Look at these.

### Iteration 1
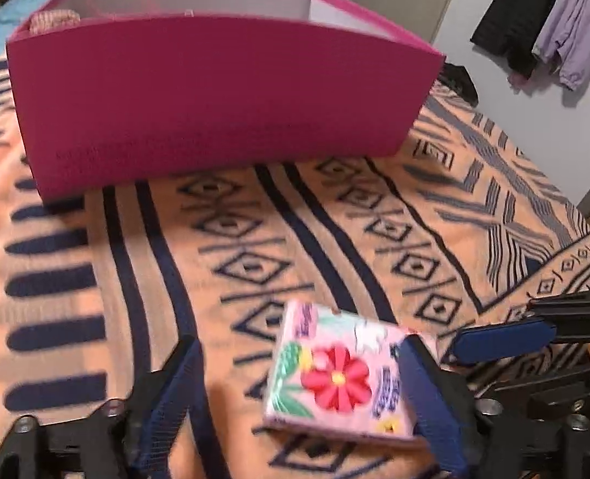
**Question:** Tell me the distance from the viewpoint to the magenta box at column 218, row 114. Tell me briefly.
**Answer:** About 18.7 cm from the camera.

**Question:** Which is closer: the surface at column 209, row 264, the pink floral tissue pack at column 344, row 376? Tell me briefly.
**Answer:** Looks like the pink floral tissue pack at column 344, row 376.


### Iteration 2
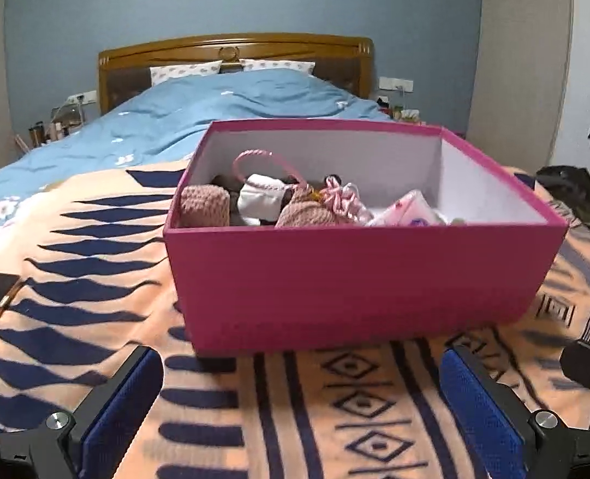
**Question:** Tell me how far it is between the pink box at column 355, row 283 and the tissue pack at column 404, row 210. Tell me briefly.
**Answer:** Close to 6.1 cm.

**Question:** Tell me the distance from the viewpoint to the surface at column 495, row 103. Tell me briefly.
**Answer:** Roughly 184.7 cm from the viewpoint.

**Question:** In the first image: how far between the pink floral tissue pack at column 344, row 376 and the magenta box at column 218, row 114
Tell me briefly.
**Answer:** Roughly 15.7 cm.

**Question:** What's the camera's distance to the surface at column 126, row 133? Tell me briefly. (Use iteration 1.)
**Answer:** Approximately 16.8 cm.

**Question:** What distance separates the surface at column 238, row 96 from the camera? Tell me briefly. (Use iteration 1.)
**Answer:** Maybe 18.3 cm.

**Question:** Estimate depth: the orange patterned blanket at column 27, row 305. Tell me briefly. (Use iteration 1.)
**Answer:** 12.4 cm from the camera.

